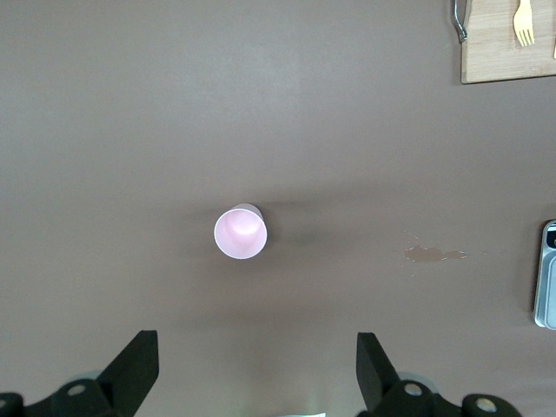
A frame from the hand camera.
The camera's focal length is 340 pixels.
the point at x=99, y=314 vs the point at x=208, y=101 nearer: the point at x=208, y=101
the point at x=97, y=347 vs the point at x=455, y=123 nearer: the point at x=455, y=123
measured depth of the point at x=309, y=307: 61 cm
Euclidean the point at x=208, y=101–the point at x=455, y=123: 39 cm
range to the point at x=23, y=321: 60 cm
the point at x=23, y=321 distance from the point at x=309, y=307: 52 cm
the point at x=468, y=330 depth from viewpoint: 63 cm
